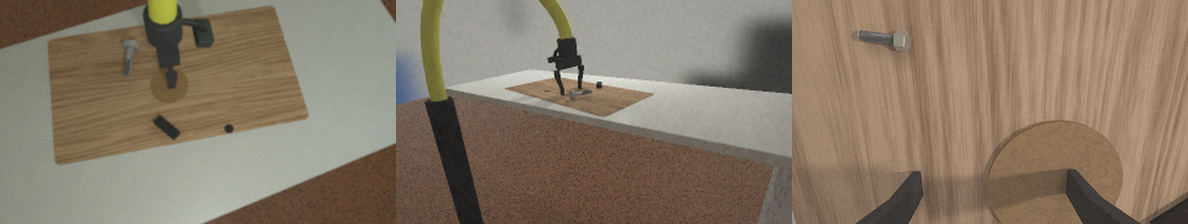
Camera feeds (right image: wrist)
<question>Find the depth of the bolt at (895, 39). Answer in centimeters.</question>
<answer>Approximately 10.3 cm.</answer>
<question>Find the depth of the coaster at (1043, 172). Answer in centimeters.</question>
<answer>Approximately 13.2 cm.</answer>
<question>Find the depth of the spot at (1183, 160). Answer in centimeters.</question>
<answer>Approximately 13.7 cm.</answer>
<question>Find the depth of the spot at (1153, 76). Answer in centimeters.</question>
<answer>Approximately 12.2 cm.</answer>
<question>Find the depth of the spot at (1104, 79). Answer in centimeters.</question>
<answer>Approximately 12.2 cm.</answer>
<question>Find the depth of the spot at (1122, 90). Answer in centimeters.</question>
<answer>Approximately 12.4 cm.</answer>
